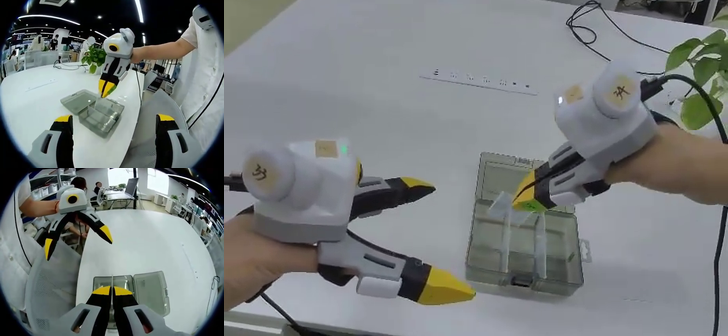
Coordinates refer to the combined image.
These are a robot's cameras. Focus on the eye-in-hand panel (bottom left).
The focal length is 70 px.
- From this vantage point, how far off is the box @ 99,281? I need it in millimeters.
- 212 millimeters
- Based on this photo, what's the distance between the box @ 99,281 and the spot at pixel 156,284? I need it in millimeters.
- 186 millimeters
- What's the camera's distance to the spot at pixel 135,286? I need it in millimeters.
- 193 millimeters
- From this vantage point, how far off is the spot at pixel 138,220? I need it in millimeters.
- 469 millimeters
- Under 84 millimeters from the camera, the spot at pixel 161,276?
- nope
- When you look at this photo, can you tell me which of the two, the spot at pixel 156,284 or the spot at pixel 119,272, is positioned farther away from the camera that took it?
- the spot at pixel 119,272
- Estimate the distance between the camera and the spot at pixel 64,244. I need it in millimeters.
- 248 millimeters
